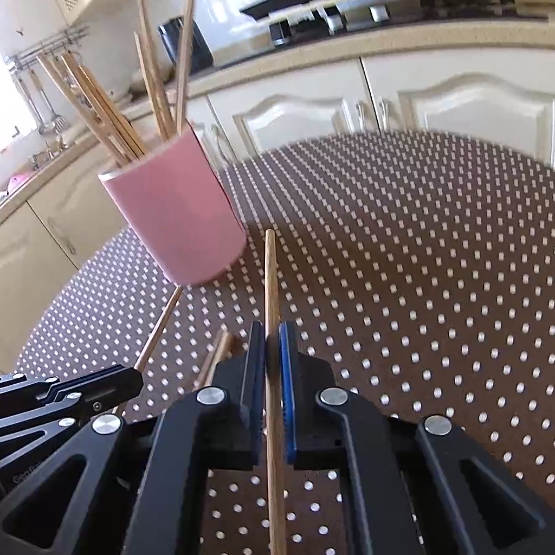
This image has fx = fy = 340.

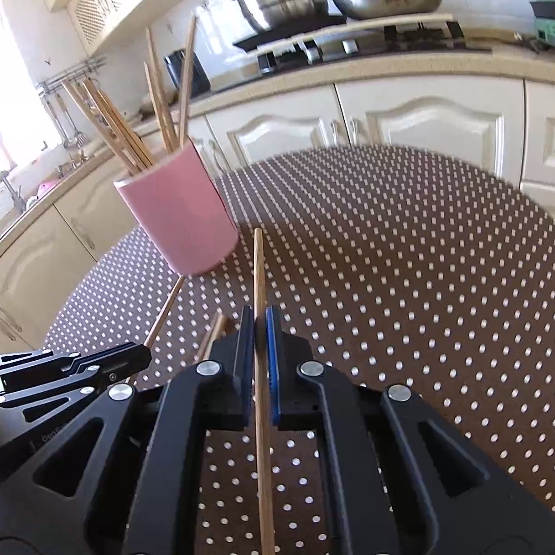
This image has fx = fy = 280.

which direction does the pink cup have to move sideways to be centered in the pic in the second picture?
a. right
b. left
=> a
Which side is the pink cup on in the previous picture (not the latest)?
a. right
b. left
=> b
